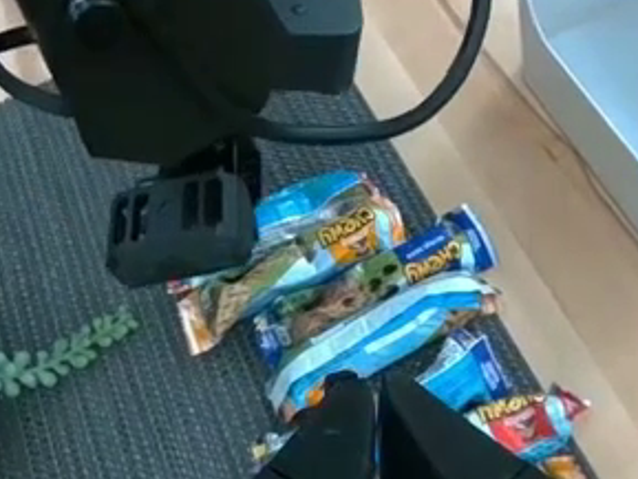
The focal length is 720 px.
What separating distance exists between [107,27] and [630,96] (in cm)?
33.7

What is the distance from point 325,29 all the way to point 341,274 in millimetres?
165

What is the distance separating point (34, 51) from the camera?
21.17 inches

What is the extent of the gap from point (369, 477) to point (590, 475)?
299 mm

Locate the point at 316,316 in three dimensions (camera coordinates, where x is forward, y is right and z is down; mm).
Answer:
(372, -1, 40)

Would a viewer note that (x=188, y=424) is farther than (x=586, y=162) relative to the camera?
No

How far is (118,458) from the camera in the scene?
37.7 centimetres

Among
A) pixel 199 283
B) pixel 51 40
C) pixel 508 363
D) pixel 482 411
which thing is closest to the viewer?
pixel 51 40

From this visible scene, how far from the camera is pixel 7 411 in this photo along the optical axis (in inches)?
15.74

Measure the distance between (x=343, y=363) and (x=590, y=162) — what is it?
0.18 metres

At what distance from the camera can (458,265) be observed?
1.233 ft

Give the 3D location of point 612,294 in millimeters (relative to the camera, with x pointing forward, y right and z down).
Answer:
(373, 153, 29)

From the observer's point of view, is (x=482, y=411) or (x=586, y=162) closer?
(x=482, y=411)

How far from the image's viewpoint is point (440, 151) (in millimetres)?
433

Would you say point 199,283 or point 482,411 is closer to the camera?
point 482,411

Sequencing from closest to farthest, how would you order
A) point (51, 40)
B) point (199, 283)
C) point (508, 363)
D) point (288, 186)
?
point (51, 40) < point (508, 363) < point (199, 283) < point (288, 186)

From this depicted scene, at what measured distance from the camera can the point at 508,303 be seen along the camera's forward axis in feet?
1.25

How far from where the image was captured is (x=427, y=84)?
457mm

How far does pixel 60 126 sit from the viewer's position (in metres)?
0.49

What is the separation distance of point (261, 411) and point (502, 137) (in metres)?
0.21

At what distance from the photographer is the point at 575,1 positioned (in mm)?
432

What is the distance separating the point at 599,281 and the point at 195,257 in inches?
8.84

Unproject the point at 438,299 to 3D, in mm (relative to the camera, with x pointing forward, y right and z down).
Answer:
(357, 59, 30)
